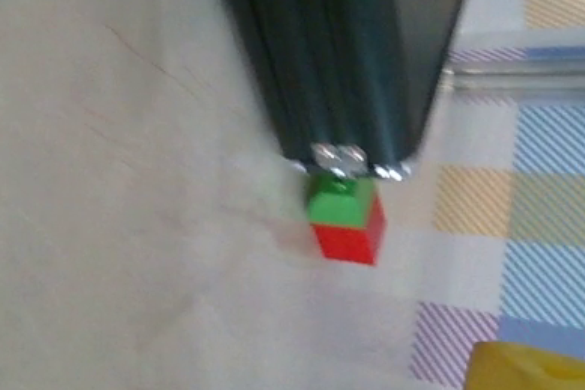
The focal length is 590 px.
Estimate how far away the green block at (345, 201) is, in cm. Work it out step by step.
Actual span ≈ 3.5 cm
Edges: (310, 197), (372, 204)
Span in the image = √((372 - 310)² + (204 - 197)²) = 62 px
Distance from the camera = focal length · actual span / span in the image = 590 · 3.5 / 62 = 33.3 cm
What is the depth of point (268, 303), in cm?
30.0
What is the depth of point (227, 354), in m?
0.265
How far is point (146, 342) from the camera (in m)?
0.211
